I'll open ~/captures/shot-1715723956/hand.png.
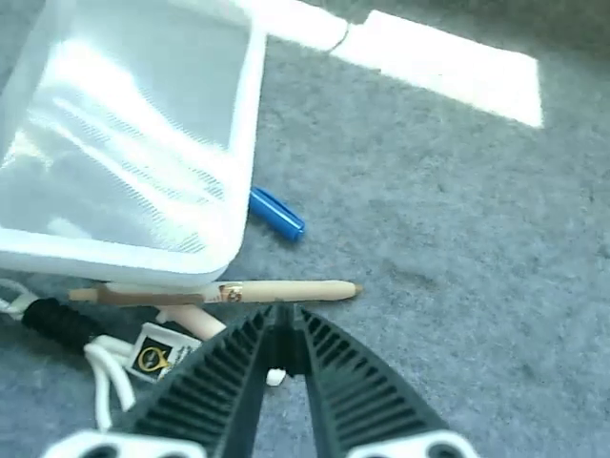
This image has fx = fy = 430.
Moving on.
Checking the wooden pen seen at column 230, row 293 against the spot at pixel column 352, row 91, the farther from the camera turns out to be the spot at pixel column 352, row 91.
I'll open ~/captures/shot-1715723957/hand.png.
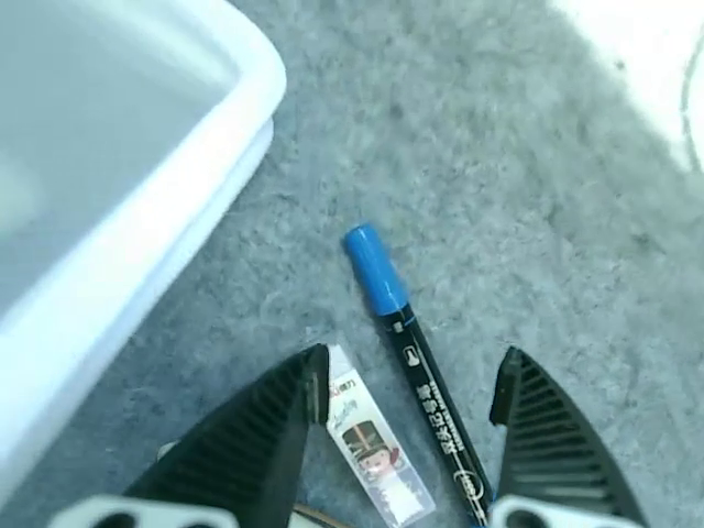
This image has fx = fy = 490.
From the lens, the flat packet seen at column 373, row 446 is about 14.3cm away.
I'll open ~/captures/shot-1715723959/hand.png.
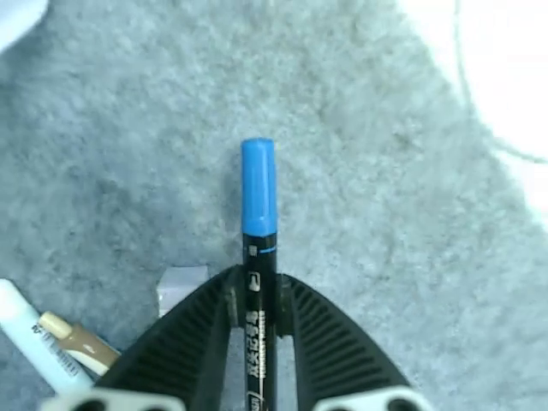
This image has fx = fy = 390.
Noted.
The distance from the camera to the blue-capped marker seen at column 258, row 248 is 11.7cm.
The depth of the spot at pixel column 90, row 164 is 13.2cm.
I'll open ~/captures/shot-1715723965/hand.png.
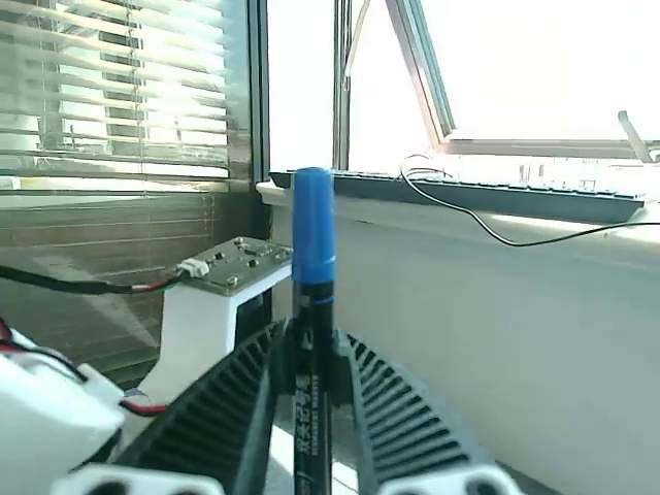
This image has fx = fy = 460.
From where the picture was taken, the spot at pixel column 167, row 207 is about 67.6cm away.
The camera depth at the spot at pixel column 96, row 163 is 60.8cm.
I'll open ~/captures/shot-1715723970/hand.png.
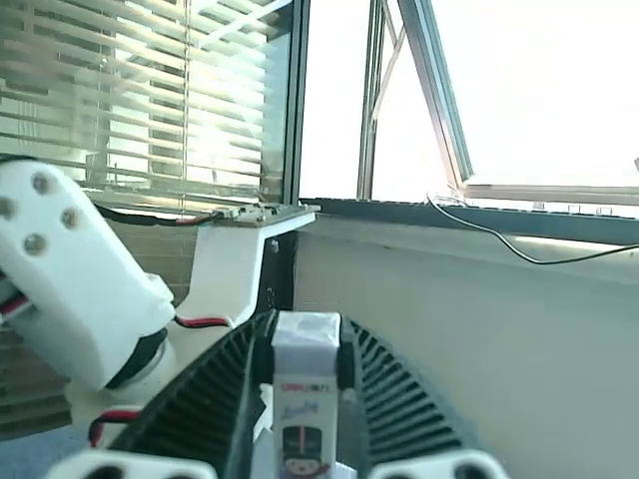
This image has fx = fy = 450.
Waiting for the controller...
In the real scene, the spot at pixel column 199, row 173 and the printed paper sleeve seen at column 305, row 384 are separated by 62.5cm, point to point.
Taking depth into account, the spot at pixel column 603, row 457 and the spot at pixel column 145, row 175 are 63.8cm apart.
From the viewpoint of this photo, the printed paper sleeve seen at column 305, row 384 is 11.6cm away.
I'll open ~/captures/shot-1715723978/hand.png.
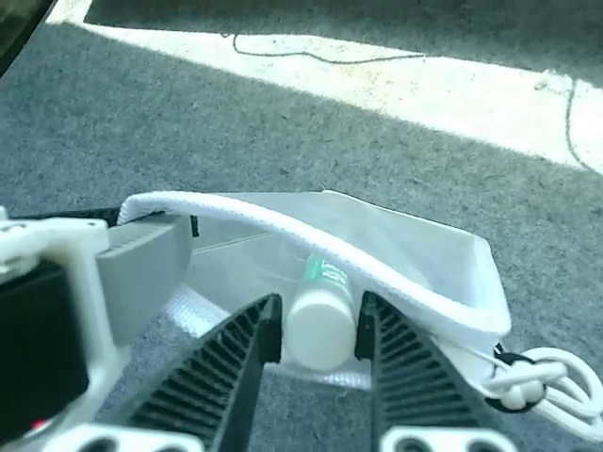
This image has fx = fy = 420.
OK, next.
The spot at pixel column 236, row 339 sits 10.8cm from the camera.
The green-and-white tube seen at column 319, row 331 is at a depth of 12.2cm.
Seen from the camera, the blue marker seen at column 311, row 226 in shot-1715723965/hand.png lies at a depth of 11.5cm.
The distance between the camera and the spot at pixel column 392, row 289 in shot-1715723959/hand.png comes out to 15.1cm.
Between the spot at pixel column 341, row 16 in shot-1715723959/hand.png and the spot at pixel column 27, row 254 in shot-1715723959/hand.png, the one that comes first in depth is the spot at pixel column 341, row 16 in shot-1715723959/hand.png.
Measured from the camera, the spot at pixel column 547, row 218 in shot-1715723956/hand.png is 28.8cm away.
